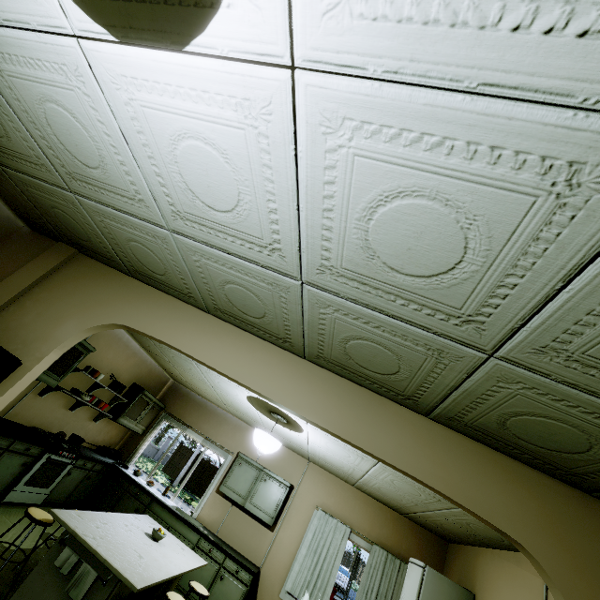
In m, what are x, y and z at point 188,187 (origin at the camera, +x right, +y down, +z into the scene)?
(-0.58, -0.59, 1.56)

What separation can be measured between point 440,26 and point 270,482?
677cm

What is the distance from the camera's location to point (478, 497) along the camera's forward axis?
190 cm

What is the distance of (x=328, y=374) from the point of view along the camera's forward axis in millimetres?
2422

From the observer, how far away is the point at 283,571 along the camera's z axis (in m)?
5.38

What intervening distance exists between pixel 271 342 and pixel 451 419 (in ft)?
4.76

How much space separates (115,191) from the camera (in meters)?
1.97

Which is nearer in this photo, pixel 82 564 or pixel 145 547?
pixel 82 564

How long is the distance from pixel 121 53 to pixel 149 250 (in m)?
1.45

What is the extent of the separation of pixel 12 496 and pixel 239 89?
241 inches

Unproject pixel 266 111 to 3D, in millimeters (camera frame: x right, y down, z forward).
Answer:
(-116, -659, 1046)

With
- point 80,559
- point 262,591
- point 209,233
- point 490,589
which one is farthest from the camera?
point 262,591

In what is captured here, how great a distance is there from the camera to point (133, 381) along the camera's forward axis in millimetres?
6395

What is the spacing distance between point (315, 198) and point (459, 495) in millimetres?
2035

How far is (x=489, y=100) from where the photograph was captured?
2.43ft

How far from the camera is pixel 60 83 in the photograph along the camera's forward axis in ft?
4.79

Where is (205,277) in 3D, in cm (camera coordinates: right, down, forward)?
(-71, -17, 227)

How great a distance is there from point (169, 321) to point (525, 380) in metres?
2.66

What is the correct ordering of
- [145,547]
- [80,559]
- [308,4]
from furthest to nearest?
[145,547]
[80,559]
[308,4]

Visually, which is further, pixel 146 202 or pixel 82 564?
pixel 82 564

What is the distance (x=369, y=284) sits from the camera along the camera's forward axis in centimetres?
144

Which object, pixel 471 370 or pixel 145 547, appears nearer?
pixel 471 370

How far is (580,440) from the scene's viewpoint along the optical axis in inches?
60.3
